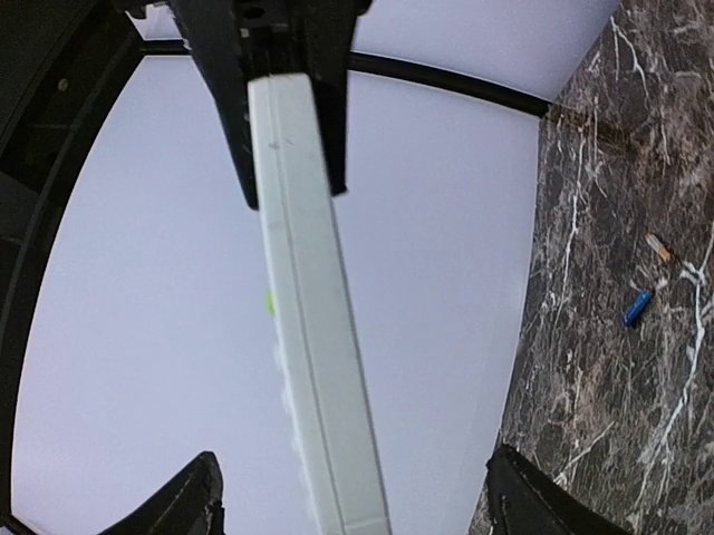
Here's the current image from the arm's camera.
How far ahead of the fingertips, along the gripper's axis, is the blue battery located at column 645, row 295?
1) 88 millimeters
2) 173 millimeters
2) 173 millimeters
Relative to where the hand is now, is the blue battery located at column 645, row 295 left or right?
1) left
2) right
2) right
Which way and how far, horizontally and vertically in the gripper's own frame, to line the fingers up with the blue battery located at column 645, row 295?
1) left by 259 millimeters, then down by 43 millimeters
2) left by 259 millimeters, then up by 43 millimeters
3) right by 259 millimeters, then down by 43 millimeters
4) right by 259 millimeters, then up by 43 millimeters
3) right by 259 millimeters, then down by 43 millimeters
